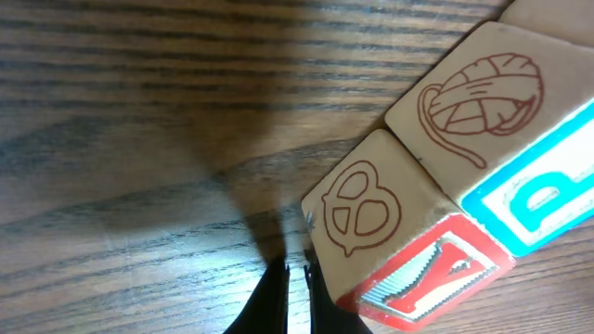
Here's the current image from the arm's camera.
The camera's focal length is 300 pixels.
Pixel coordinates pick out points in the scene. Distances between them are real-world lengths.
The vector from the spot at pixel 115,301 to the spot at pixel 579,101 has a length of 120 millimetres.
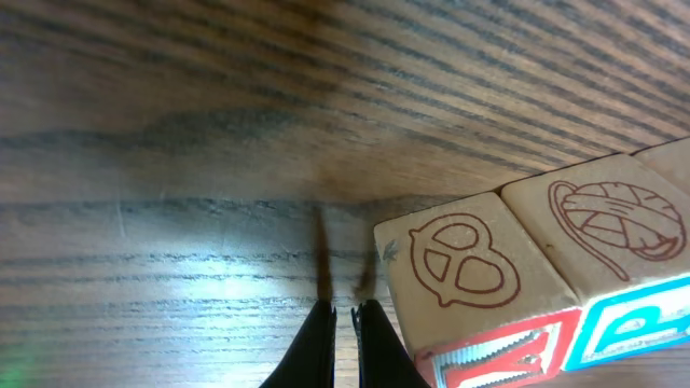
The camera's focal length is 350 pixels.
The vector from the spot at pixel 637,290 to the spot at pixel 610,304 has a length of 5 millimetres.
